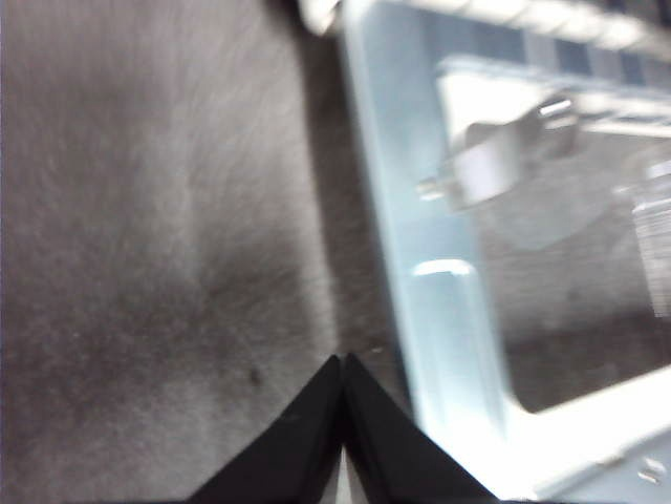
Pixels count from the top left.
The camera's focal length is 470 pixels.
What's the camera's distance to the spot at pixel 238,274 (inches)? roughly 5.7 inches
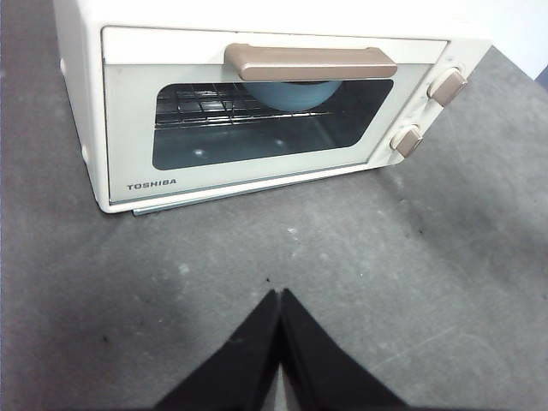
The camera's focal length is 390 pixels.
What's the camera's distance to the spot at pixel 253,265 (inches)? roughly 15.0 inches
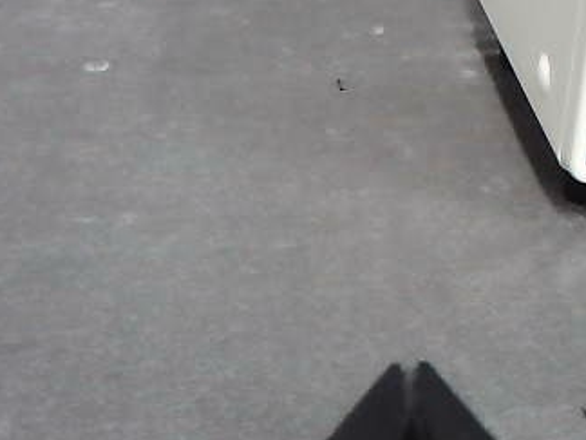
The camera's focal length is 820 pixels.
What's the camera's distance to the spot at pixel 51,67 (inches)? roughly 19.8 inches
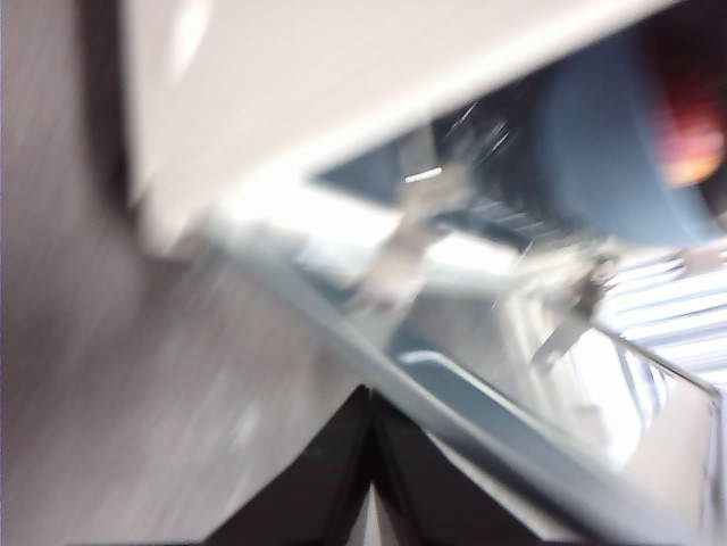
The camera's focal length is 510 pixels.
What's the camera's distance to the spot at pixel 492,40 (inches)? roughly 3.5 inches
